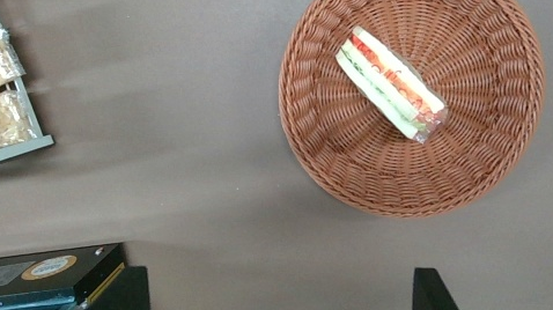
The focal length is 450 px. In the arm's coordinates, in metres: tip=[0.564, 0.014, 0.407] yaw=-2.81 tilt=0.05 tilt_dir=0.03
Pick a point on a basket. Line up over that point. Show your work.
Basket: pixel (436, 9)
Going straight down, the gripper lands at: (322, 125)
Offset right in the image ~ 0.134 m
Offset up in the image ~ 0.136 m
Image right, in the arm's axes = (cos(yaw), sin(yaw)) = (cos(-2.81), sin(-2.81)) = (-0.946, -0.326)
Image up, in the arm's axes = (-sin(yaw), cos(yaw)) = (0.326, -0.946)
Move = offset right * image right + offset up * image up = 0.134 * (-0.946, -0.326) + 0.136 * (0.326, -0.946) = (-0.082, -0.172) m
New position = tip + move = (0.564, 0.014) + (-0.082, -0.172) = (0.482, -0.158) m
Length of the move = sqrt((-0.082)**2 + (-0.172)**2) = 0.191 m
Lined up before the move (within 0.02 m)? 0.191 >= 0.02, so no
